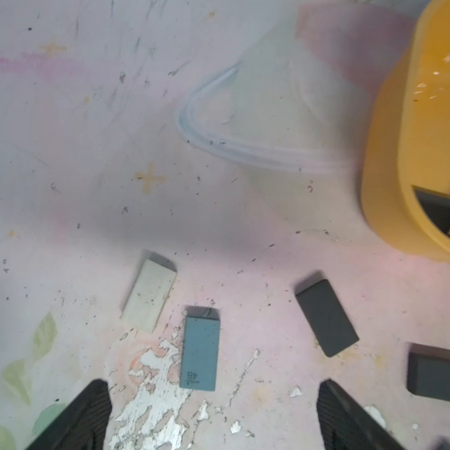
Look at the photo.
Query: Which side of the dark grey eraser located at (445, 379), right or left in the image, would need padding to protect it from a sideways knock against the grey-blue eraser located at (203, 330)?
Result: left
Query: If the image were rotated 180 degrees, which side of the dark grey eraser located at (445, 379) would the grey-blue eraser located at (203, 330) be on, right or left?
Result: right
